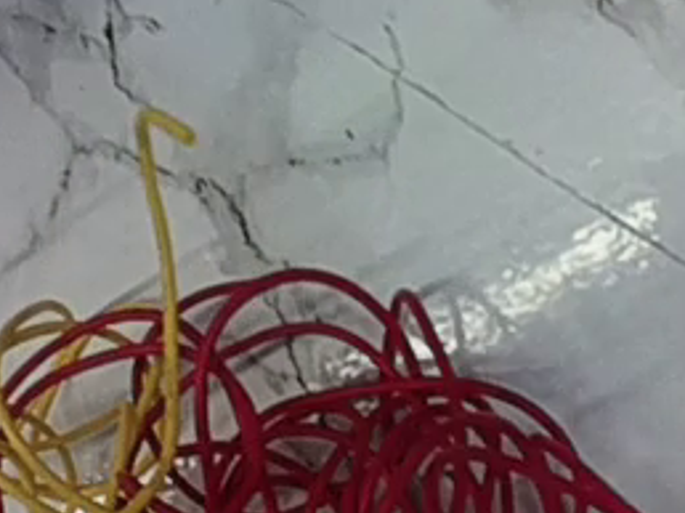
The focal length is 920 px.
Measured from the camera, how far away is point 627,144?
134 millimetres

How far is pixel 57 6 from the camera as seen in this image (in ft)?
0.575

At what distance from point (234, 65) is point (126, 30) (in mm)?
26

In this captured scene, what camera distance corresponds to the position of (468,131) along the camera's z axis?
143 mm

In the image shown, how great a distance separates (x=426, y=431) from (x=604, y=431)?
2.9 centimetres

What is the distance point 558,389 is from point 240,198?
6.3 cm

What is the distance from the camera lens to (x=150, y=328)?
6.53 inches

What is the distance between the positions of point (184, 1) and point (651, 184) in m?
0.090

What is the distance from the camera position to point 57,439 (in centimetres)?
17.2

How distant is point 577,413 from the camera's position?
0.138 m

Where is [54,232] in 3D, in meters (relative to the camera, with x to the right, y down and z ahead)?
(-0.057, -0.004, 0.176)

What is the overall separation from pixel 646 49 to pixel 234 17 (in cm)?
7.2

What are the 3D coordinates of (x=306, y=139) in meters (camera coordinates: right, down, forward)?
(-0.006, -0.020, 0.154)

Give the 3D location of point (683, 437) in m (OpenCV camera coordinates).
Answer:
(0.052, 0.028, 0.131)

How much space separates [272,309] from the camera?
6.19 inches

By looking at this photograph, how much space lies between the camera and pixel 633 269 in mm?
134

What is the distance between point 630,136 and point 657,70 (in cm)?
1.1

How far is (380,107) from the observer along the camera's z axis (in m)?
0.149
